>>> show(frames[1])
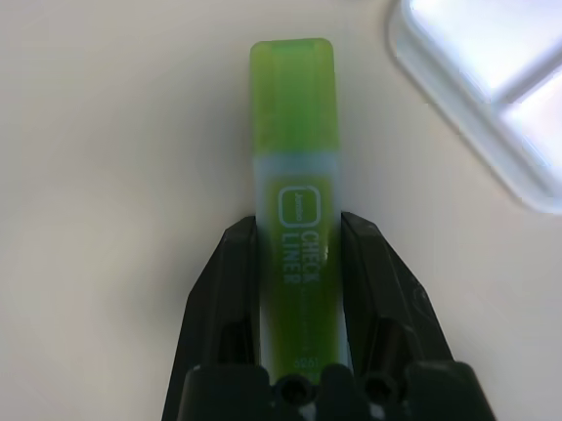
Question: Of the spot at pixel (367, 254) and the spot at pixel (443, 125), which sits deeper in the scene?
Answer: The spot at pixel (443, 125).

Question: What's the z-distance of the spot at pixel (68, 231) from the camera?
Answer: 0.131 m.

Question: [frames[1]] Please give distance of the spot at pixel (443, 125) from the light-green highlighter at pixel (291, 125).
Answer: 0.055 m.

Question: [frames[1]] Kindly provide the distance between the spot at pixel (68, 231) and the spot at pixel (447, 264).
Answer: 0.127 m.

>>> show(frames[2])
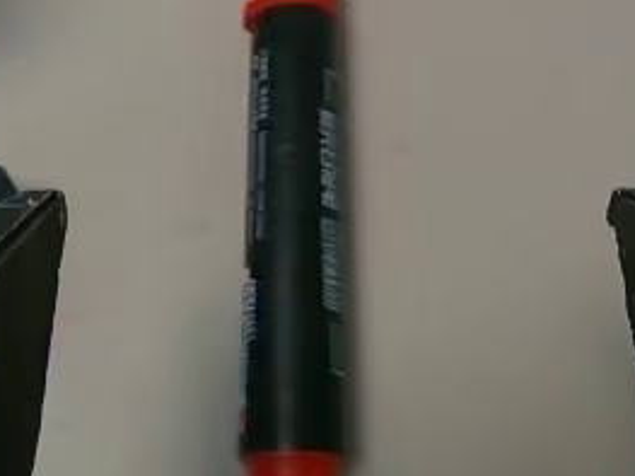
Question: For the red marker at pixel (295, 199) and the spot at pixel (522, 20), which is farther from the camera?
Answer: The spot at pixel (522, 20).

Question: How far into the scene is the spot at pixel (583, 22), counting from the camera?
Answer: 0.209 m.

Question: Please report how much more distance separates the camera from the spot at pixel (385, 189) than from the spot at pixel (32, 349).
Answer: 0.082 m.

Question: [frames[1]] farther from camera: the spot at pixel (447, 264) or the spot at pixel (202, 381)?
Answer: The spot at pixel (447, 264).

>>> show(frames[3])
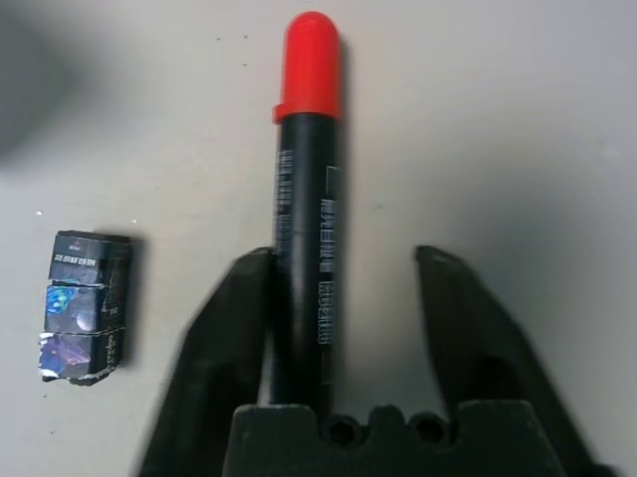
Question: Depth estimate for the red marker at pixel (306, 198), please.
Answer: 0.104 m.

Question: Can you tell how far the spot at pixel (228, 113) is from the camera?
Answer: 0.124 m.

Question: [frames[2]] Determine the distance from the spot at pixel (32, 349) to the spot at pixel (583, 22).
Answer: 0.147 m.

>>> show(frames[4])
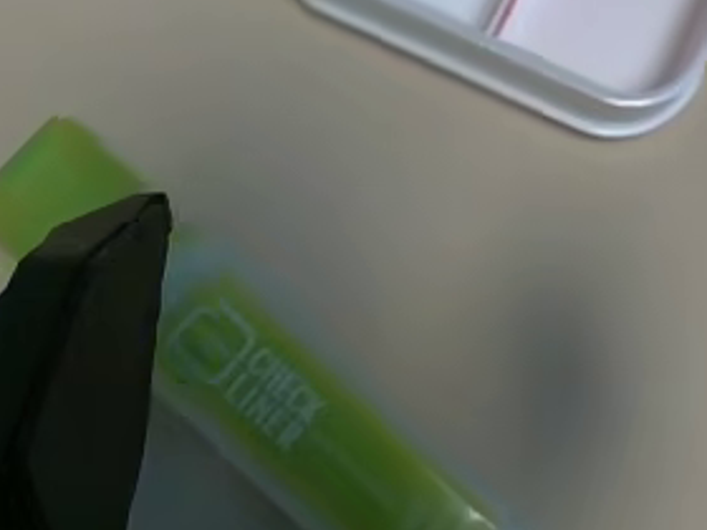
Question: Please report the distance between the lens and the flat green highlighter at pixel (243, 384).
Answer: 0.179 m.

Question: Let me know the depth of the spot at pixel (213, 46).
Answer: 0.194 m.

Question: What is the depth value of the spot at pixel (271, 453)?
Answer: 0.177 m.

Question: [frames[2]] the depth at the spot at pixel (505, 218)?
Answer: 0.192 m.

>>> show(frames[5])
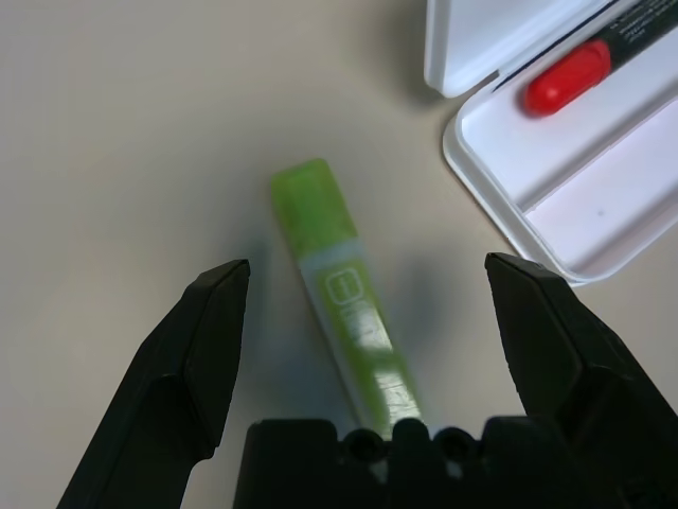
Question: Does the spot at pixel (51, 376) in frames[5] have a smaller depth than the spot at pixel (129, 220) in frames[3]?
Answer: No.

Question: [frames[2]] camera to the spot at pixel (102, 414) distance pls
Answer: 0.176 m.

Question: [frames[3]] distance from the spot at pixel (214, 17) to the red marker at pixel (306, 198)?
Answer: 0.072 m.

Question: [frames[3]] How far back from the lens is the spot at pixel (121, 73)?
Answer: 0.127 m.

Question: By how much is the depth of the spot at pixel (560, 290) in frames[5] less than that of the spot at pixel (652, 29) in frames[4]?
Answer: 0.102 m.

